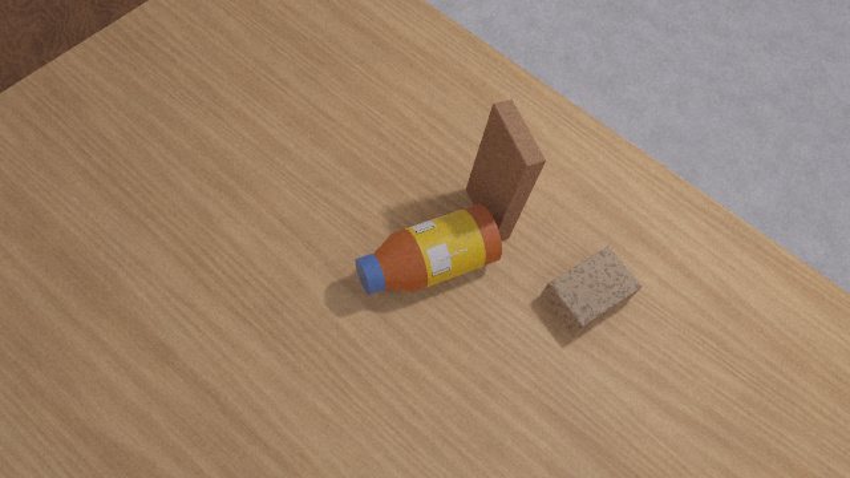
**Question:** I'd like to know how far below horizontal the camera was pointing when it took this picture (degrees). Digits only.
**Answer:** 61

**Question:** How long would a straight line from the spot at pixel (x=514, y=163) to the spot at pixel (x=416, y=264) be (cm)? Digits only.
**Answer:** 10

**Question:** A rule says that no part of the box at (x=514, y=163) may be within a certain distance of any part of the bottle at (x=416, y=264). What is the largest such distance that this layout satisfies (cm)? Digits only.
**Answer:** 1

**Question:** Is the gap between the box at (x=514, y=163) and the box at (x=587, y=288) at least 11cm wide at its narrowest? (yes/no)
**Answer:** no

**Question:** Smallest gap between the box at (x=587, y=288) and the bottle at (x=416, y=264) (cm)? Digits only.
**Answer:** 4

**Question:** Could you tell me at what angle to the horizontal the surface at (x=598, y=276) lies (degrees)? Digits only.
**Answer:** 0

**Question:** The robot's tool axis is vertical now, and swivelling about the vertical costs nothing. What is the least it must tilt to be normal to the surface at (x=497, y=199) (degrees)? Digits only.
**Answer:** 90

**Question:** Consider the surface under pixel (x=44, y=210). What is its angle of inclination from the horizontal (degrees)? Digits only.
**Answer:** 0

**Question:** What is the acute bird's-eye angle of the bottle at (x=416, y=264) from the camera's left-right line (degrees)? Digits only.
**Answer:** 24

